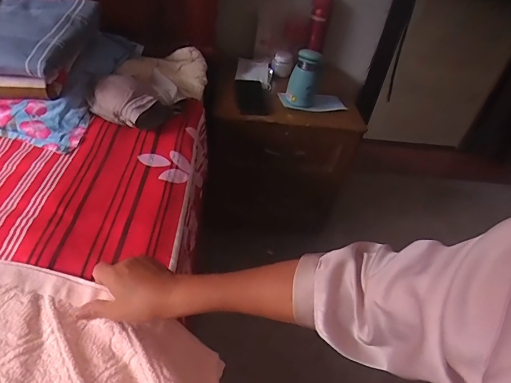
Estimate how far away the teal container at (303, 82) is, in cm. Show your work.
Opposite edges: (311, 50), (297, 108)
True size ≈ 15.7 cm
Apparent size = √((311 − 297)² + (108 − 50)²) = 60 px
Focal length ≈ 370 px
Distance from the camera = focal length × true size / apparent size = 370 × 15.7 / 60 = 96.8 cm
